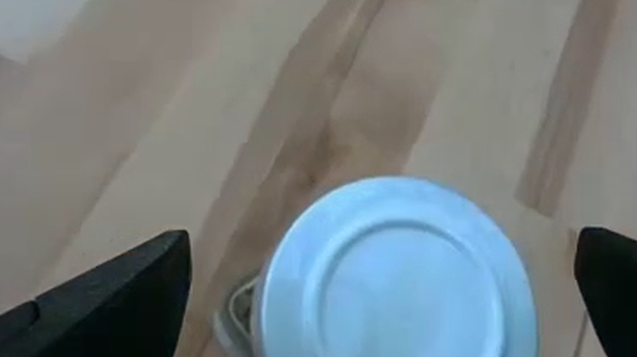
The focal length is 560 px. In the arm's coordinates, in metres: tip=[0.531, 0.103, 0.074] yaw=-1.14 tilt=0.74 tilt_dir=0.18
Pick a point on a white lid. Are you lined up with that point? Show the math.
White lid: pixel (400, 313)
Going straight down, the gripper lands at: (385, 251)
Offset right in the image ≈ -0.005 m (measured in the arm's xy plane; from this camera angle, the point appears right of the landing spot)
Offset up in the image ≈ -0.014 m
Image right, in the arm's axes = (cos(yaw), sin(yaw)) = (cos(-1.14), sin(-1.14)) = (0.418, -0.909)
Image up, in the arm's axes = (-sin(yaw), cos(yaw)) = (0.909, 0.418)
Move = offset right × image right + offset up × image up = -0.005 × (0.418, -0.909) + (-0.014) × (0.909, 0.418) = (-0.015, -0.001) m
New position = tip + move = (0.531, 0.103) + (-0.015, -0.001) = (0.516, 0.102) m
Distance to move = √((-0.015)² + (-0.001)²) = 0.015 m
Lined up (within 0.02 m)? 0.015 < 0.02, so yes
